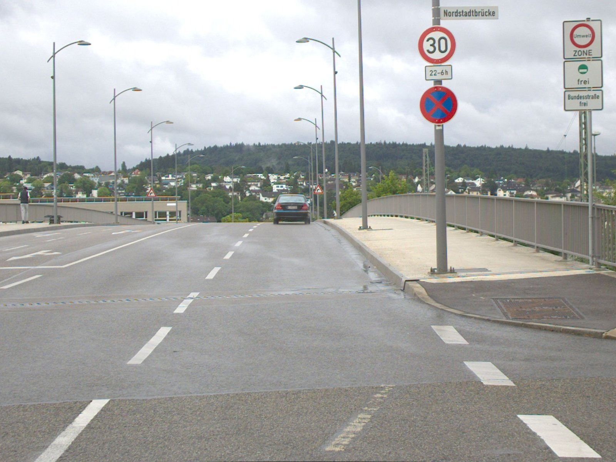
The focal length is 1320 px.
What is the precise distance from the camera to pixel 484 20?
2015 centimetres

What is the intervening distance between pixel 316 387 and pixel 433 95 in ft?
32.9

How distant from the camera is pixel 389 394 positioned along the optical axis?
10.4 m

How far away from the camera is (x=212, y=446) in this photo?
8161 millimetres

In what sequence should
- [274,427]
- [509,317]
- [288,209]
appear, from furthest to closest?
[288,209] → [509,317] → [274,427]

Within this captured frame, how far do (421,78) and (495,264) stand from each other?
4285 mm

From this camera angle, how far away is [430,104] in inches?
790

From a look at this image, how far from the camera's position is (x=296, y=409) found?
9.76m

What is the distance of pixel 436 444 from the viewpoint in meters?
8.40

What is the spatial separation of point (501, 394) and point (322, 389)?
4.72 ft

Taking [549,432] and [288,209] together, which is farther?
[288,209]

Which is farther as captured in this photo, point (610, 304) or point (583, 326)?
point (610, 304)

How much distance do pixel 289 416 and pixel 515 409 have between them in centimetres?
171

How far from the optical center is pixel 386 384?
35.9 feet

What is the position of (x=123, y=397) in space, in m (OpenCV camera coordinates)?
(-1.42, 1.27, 10.12)

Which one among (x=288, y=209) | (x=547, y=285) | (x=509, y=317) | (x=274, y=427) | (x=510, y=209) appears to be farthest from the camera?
(x=288, y=209)

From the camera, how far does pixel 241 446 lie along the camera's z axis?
8242 millimetres

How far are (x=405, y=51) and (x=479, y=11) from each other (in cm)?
130

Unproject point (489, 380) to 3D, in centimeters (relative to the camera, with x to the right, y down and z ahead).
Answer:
(156, 127, 1131)

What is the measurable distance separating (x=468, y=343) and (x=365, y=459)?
21.3 feet

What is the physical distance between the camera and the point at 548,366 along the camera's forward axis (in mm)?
12537

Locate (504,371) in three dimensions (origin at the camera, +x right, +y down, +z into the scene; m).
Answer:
(1.77, 1.25, 11.87)

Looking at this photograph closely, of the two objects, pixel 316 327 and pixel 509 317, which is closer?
pixel 316 327
